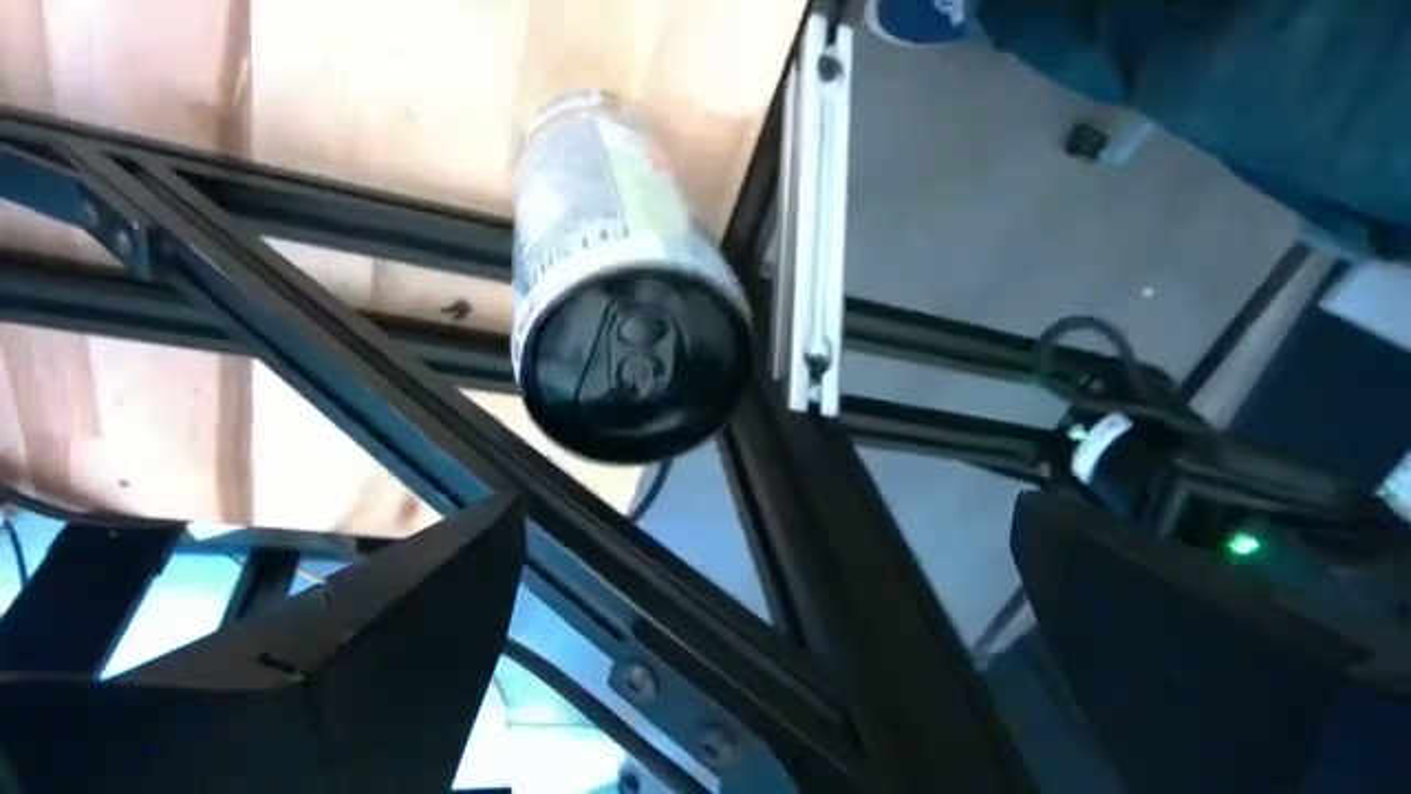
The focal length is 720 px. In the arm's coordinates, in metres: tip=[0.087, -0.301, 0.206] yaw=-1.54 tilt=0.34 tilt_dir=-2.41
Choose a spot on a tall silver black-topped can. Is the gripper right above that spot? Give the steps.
Tall silver black-topped can: at (629, 338)
Going straight down, the gripper lands at: (688, 321)
Error right in the picture ≈ -0.014 m
Error up in the picture ≈ -0.003 m
Picture right, in the arm's axes = (cos(yaw), sin(yaw)) = (cos(-1.54), sin(-1.54)) = (0.031, -1.000)
Picture up, in the arm's axes = (-sin(yaw), cos(yaw)) = (1.000, 0.031)
Move = error right × picture right + error up × picture up = -0.014 × (0.031, -1.000) + (-0.003) × (1.000, 0.031) = (-0.003, 0.014) m
Target = tip + move = (0.087, -0.301) + (-0.003, 0.014) = (0.084, -0.287) m
Length of the move = √((-0.003)² + 0.014²) = 0.014 m
Lined up (within 0.02 m)? 0.014 < 0.02, so yes
